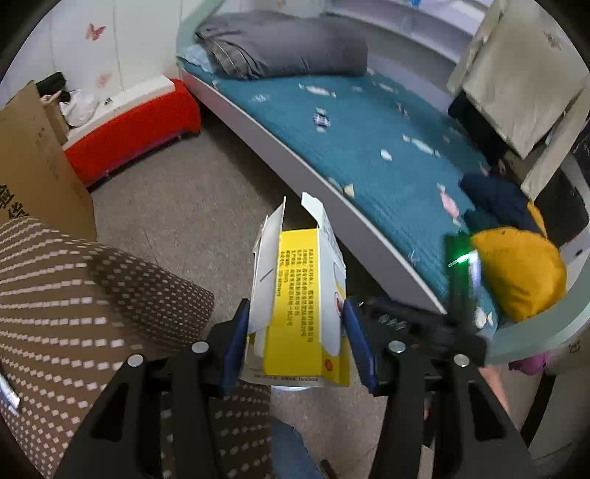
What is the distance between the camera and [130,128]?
0.808 metres

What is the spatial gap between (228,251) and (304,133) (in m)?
0.525

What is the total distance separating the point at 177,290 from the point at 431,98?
1.631 metres

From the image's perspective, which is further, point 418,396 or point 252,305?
point 252,305

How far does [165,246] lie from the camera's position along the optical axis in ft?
2.742

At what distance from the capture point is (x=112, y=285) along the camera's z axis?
0.125 metres

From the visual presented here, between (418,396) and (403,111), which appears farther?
(403,111)

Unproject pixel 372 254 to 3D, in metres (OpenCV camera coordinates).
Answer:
(0.195, 0.023, 0.563)

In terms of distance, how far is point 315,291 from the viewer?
101 mm

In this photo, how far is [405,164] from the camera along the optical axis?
631 mm

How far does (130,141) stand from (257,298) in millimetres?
1284

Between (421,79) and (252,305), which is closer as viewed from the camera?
(252,305)

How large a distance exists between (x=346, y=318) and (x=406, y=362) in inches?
1.73

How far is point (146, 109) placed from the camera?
79.8 centimetres

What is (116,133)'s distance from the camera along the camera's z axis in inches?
29.97

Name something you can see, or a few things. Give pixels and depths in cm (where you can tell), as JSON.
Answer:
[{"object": "bed", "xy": [369, 147], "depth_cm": 64.2}, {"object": "brown cardboard box", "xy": [33, 155]}, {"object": "red bench", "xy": [129, 129], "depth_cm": 80.7}, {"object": "carton", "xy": [299, 306], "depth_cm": 9.7}, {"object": "grey pillow", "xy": [284, 48]}, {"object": "mustard cushion", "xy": [516, 273]}]

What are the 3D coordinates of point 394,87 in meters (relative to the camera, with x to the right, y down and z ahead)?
(0.618, -1.009, 1.081)

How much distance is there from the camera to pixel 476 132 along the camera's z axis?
0.797 metres
